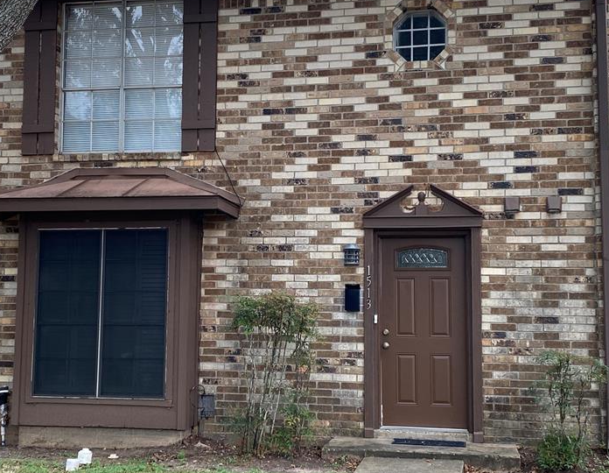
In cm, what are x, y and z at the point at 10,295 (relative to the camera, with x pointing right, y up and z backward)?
(-306, -61, -765)

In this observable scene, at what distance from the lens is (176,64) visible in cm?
785

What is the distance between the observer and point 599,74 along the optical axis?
705 centimetres

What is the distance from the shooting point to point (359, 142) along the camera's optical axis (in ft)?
24.4

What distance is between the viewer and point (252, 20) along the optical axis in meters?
7.71

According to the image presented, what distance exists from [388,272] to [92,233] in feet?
9.78

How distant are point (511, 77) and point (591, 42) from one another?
0.79 m

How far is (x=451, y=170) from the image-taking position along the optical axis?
7294 mm

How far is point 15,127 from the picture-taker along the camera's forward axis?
25.8 feet

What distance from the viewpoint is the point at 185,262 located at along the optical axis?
7231mm

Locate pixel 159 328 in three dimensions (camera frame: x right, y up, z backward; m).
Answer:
(-1.41, -0.89, -7.20)

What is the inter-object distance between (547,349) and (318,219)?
248 centimetres

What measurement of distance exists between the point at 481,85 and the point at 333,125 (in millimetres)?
1486

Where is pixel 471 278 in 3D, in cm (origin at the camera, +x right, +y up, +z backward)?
(160, -41, -720)

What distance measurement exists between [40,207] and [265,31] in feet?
9.42

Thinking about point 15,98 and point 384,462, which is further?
point 15,98

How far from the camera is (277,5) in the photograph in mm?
7695

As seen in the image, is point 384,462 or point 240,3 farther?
point 240,3

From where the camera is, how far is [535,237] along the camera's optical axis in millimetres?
7124

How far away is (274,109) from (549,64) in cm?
271
